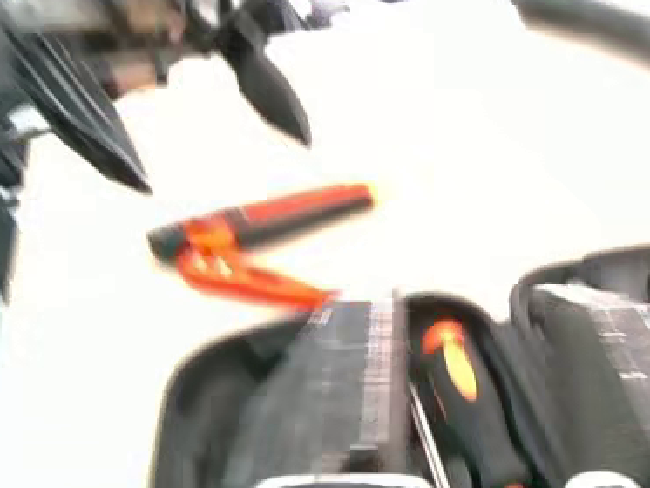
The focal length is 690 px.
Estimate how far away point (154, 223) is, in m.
0.440
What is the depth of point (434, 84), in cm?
61.5
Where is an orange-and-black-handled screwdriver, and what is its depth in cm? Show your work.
Pixel: (459, 380)
Edge pixels: (446, 427), (500, 402)
Span in pixels = sqrt((500 - 446)^2 + (427 - 402)^2) = 60 px
True span: about 2.3 cm
Distance = focal length * true span / span in pixels = 690 * 2.3 / 60 = 26.4 cm
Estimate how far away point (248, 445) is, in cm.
7.8
